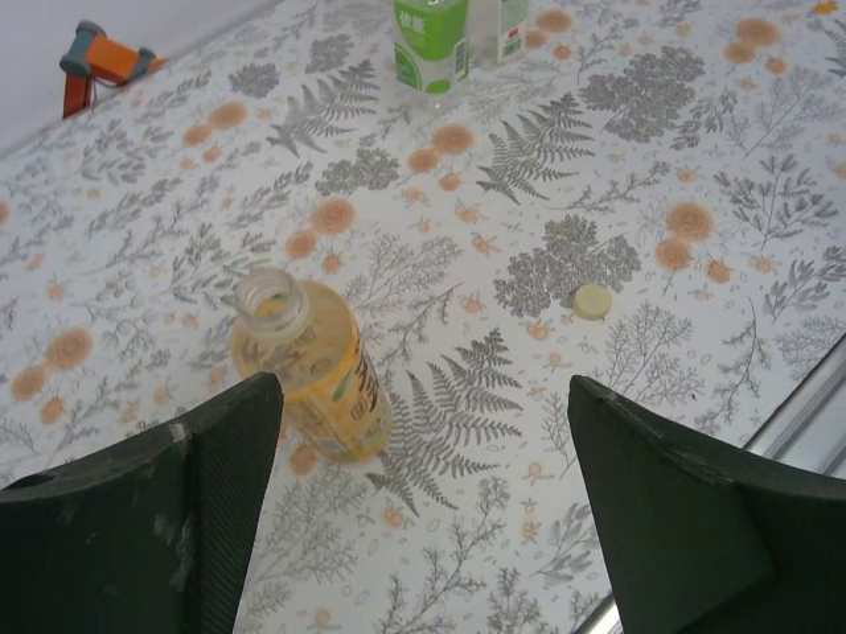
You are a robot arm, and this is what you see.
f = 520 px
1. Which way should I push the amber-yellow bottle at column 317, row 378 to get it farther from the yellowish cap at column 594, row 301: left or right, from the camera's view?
Left
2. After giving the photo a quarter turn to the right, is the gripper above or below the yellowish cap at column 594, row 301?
Above
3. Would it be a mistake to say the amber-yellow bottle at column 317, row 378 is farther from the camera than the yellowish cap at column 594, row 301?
Yes
